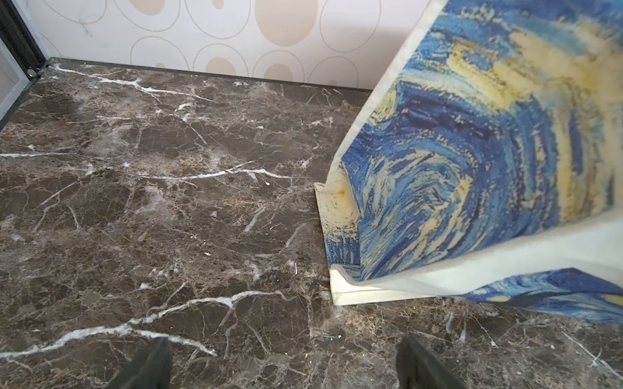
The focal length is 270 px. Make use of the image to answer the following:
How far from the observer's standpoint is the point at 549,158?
132mm

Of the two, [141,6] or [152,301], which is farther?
[141,6]

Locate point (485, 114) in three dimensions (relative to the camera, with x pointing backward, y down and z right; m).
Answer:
(-0.161, -0.041, 0.095)

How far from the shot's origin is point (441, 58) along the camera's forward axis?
172 mm

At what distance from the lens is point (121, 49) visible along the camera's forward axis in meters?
0.447

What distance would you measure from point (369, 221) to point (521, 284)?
0.452 feet

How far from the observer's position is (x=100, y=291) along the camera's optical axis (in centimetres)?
24.7

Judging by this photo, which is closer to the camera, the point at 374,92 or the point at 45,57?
the point at 374,92

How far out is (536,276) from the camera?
0.138 meters

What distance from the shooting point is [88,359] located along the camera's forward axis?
21.6 centimetres

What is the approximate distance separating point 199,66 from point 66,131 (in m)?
0.246

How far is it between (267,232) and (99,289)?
0.603 feet

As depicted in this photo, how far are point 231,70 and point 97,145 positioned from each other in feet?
0.892

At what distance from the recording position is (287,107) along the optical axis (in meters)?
0.465

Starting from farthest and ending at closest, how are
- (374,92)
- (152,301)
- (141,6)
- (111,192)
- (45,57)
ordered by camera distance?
1. (45,57)
2. (141,6)
3. (111,192)
4. (152,301)
5. (374,92)

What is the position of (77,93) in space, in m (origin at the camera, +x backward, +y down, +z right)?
(-0.378, -0.146, -0.362)

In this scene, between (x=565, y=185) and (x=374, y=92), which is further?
(x=374, y=92)

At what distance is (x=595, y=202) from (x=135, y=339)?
1.058 feet

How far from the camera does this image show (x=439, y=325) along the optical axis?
314mm

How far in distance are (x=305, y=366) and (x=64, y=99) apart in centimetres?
47.9

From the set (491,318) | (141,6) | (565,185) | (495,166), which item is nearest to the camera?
(565,185)

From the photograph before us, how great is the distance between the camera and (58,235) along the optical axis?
0.265 meters

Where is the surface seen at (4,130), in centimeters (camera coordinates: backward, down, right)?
(-31.7, -8.1, -41.3)
